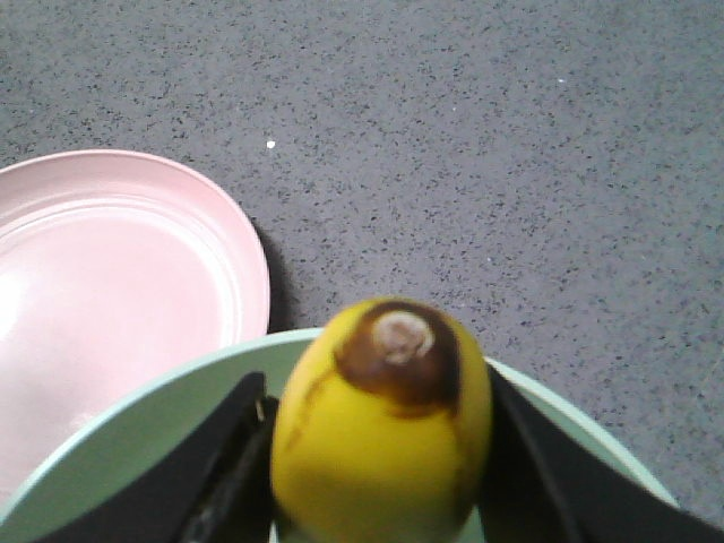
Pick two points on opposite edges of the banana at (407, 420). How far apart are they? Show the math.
Actual size ≈ 3.4 cm
Edges: (276, 420), (491, 420)
Size in the image = 491 - 276 = 215 px
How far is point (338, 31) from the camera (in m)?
0.40
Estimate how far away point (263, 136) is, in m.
0.34
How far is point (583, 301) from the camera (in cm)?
28.1
